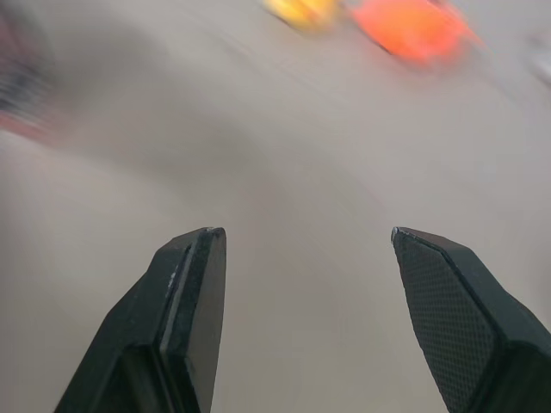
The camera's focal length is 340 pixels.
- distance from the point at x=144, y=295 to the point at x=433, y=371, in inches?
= 2.6
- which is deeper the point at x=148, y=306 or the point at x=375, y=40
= point at x=375, y=40
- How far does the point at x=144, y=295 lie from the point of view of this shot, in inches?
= 2.5
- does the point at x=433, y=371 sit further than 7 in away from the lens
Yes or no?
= no
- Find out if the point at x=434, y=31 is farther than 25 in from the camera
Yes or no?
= no
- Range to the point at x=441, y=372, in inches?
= 2.9
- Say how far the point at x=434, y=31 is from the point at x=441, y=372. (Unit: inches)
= 12.8
